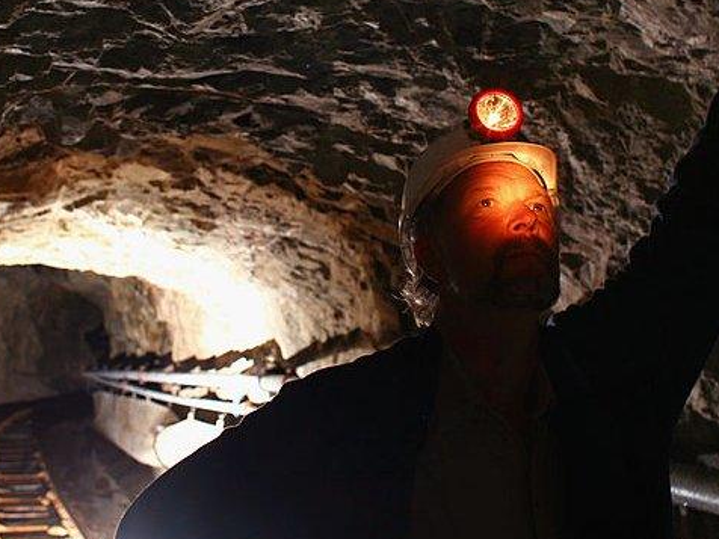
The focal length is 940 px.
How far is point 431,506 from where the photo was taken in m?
1.65

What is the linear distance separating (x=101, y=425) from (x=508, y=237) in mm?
13393

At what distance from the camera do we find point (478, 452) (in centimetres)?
171

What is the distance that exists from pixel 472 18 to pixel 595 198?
0.85 meters

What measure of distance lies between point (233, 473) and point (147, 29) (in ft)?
8.07

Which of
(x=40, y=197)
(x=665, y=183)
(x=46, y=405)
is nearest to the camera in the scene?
(x=665, y=183)

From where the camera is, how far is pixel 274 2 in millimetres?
3439

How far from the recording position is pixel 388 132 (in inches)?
171

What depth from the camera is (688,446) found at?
3399 mm

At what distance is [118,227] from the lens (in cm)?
683

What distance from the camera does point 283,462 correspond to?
1.67m

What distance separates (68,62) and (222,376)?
4278 mm

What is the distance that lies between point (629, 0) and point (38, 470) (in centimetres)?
1035

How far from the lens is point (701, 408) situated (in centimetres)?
333

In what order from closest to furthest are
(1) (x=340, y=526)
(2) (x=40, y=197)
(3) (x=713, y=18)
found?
(1) (x=340, y=526) → (3) (x=713, y=18) → (2) (x=40, y=197)

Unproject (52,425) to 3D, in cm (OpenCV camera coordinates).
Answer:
(-515, 260, 1556)

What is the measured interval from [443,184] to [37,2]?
2070 millimetres

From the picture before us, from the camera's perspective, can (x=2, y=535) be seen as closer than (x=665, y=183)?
No

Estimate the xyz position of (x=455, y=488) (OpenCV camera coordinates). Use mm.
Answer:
(163, 376, 1665)

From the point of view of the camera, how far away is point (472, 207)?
1.79 m

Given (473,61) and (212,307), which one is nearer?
(473,61)

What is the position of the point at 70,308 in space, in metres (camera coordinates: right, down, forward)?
(-5.96, 0.81, 19.08)

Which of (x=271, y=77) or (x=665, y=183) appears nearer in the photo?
(x=665, y=183)
